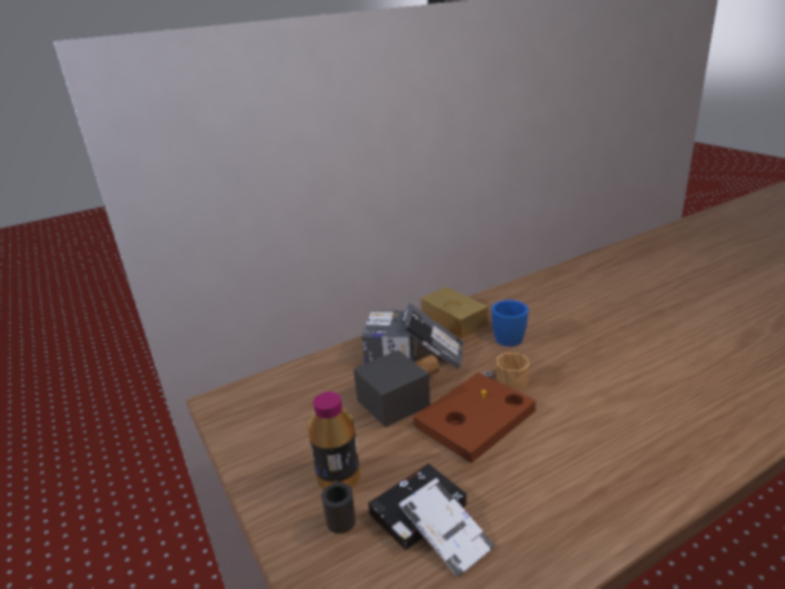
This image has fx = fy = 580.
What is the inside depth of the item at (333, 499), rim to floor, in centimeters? Roughly 3.3 centimetres.
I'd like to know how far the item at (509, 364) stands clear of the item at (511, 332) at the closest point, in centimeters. Roughly 5.6 centimetres.
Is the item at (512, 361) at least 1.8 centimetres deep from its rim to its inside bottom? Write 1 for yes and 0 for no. 1
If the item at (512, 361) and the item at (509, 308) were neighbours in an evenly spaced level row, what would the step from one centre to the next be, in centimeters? Roughly 10.4 centimetres.
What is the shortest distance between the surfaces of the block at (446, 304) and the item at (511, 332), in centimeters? Roughly 2.7 centimetres.
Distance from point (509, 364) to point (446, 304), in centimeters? Roughly 17.0 centimetres.
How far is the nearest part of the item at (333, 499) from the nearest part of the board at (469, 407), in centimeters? Roughly 14.0 centimetres.
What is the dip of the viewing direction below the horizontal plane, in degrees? Roughly 28°.
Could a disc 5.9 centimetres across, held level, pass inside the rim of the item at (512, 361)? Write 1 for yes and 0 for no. 0
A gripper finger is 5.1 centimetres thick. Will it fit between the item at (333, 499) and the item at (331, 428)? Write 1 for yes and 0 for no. 0
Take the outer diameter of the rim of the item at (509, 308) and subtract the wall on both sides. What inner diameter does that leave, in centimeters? Roughly 4.5 centimetres.
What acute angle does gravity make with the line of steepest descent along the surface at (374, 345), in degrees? Roughly 0°.
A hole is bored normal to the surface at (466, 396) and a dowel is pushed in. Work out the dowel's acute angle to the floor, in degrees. Roughly 90°.
